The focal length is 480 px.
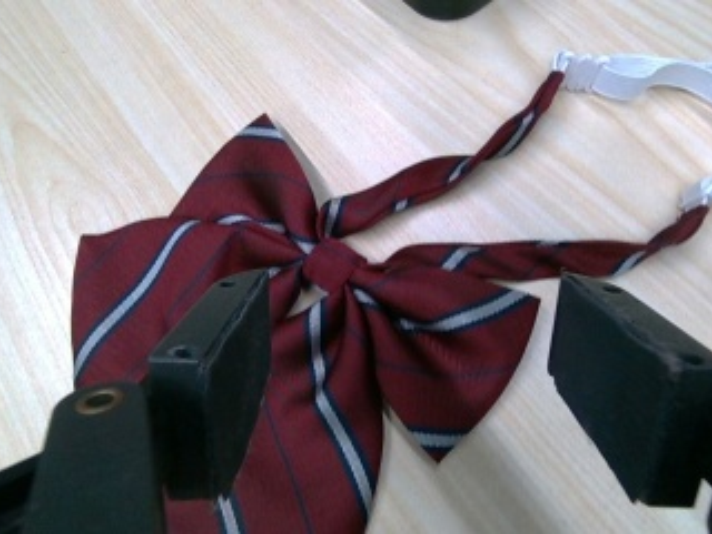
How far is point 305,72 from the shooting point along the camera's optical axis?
0.641ft

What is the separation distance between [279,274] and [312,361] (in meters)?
0.03

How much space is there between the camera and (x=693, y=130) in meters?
0.17

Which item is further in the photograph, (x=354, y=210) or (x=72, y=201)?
(x=72, y=201)

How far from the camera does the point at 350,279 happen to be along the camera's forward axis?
15.2cm

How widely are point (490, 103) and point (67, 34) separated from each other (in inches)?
7.31

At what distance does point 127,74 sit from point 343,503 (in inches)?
7.37

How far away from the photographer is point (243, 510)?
14.2 cm

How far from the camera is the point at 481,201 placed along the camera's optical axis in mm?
171

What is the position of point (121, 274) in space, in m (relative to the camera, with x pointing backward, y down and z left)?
(-0.165, 0.003, 0.080)

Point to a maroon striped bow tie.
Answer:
[325,301]

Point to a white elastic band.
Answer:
(697, 83)

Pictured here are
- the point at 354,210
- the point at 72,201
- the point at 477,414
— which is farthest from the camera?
the point at 72,201

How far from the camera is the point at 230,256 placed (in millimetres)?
159

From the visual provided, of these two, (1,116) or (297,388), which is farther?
(1,116)

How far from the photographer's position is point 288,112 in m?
0.19

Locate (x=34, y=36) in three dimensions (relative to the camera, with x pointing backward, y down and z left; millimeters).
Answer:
(-215, -102, 143)

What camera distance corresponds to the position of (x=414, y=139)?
181 mm

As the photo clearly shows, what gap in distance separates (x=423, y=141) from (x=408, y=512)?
0.414ft
